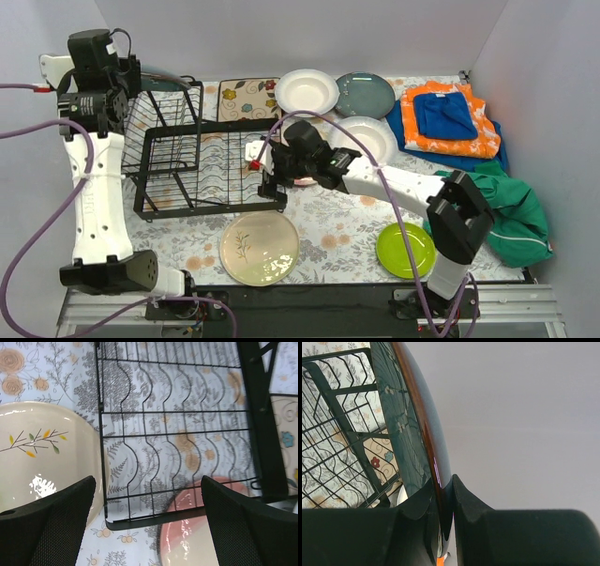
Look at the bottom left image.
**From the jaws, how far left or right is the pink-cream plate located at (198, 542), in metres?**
0.082 metres to the right.

